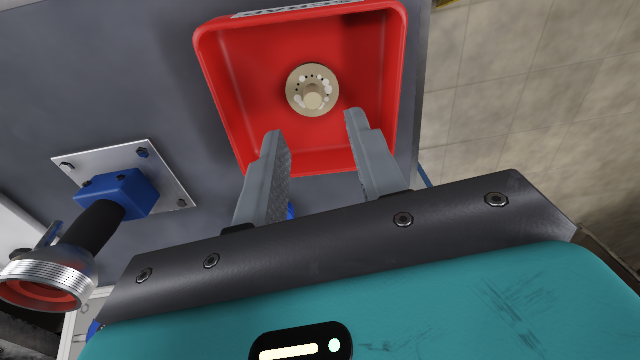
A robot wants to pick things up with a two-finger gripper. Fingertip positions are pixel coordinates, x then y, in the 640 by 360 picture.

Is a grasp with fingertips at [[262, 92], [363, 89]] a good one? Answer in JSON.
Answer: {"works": true}

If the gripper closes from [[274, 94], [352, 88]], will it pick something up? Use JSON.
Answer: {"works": true}

